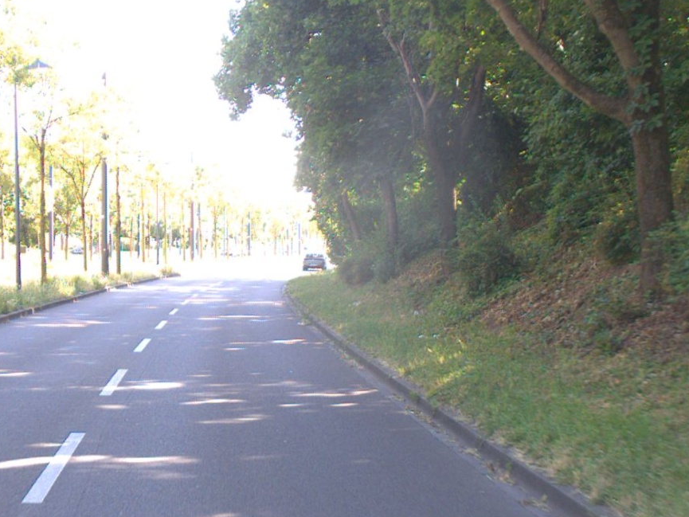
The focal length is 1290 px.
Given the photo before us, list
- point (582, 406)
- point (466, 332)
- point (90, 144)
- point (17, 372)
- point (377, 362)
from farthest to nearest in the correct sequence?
point (90, 144)
point (466, 332)
point (377, 362)
point (17, 372)
point (582, 406)

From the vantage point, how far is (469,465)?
9.69 metres

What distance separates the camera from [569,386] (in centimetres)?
1136

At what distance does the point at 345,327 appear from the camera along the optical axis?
22.8m

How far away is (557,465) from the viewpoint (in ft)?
28.7

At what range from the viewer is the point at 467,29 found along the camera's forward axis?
1818 cm

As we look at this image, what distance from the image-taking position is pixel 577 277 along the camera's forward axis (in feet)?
58.8

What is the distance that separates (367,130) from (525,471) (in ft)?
53.3

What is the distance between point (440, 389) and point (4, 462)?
5257 millimetres

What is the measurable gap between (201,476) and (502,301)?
435 inches

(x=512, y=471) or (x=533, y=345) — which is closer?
(x=512, y=471)

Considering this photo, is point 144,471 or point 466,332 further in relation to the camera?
point 466,332

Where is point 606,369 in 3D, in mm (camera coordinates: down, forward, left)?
(932, 11687, -2307)

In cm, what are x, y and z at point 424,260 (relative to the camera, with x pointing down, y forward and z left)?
(6, 3194, -196)

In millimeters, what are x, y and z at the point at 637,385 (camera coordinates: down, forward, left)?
(995, 10815, -2382)

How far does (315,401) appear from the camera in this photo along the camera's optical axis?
44.9 ft

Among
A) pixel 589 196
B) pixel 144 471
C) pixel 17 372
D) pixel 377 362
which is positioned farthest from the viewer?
pixel 589 196

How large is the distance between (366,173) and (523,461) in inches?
618

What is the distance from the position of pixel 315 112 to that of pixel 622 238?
1000cm

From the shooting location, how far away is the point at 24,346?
67.0 ft

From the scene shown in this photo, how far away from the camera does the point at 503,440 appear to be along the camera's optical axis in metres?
9.99

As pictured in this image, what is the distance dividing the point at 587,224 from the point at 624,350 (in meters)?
7.75

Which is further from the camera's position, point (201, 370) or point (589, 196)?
point (589, 196)
